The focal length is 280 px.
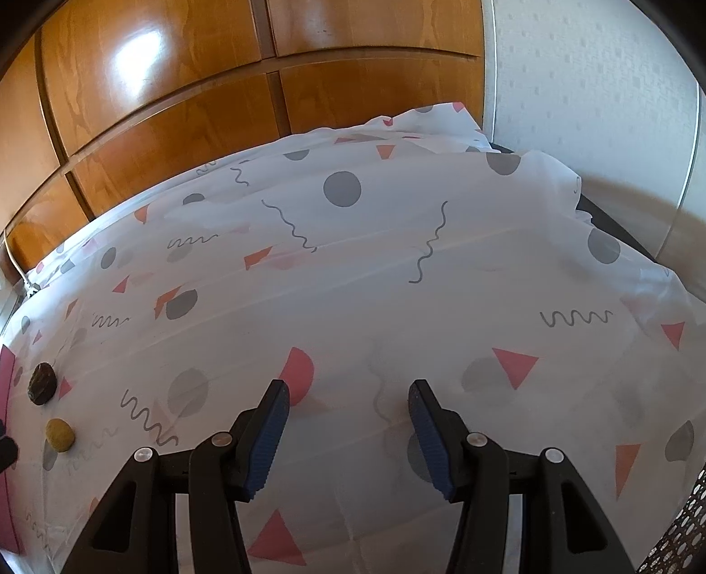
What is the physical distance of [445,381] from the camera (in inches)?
4.82

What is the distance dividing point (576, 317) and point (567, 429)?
0.08 metres

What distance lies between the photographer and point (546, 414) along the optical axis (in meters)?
0.10

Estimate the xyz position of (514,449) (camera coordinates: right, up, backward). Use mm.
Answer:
(72, -70, -92)

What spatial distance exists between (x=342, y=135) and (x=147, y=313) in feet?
1.12

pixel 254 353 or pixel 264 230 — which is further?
pixel 264 230

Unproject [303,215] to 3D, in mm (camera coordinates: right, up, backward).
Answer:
(-42, 61, -229)

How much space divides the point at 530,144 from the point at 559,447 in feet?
1.59

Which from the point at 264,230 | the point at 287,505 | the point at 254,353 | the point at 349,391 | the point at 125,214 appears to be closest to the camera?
the point at 287,505

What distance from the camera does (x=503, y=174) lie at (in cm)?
18.3

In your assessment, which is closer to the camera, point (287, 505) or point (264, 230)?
point (287, 505)

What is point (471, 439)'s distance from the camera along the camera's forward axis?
70 mm

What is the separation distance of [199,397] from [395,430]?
104mm

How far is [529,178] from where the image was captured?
0.581 feet

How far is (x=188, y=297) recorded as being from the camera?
184 mm

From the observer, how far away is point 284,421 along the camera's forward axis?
0.10 meters

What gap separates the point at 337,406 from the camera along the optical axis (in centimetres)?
11.9

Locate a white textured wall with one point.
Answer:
(589, 85)
